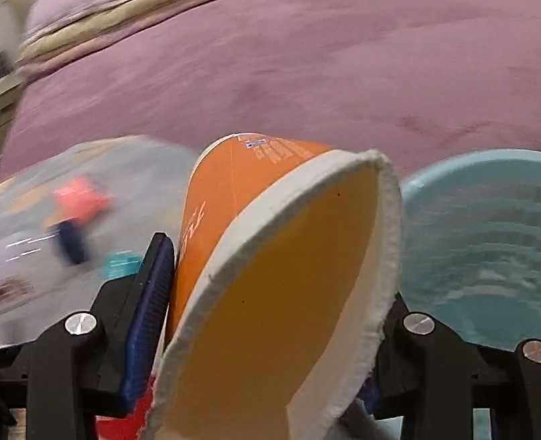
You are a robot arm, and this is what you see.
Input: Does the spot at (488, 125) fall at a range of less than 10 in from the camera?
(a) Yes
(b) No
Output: (b) No
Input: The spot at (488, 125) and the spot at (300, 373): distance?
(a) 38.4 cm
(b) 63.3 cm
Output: (b) 63.3 cm
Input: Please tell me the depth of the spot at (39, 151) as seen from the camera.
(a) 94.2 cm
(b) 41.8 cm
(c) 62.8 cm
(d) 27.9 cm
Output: (a) 94.2 cm
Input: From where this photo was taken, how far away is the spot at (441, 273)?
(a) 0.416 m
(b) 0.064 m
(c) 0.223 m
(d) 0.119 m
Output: (a) 0.416 m
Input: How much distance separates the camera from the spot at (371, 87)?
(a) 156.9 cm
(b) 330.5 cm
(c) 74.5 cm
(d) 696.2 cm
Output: (c) 74.5 cm
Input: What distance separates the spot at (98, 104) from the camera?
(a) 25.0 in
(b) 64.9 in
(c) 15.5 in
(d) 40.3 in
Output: (d) 40.3 in
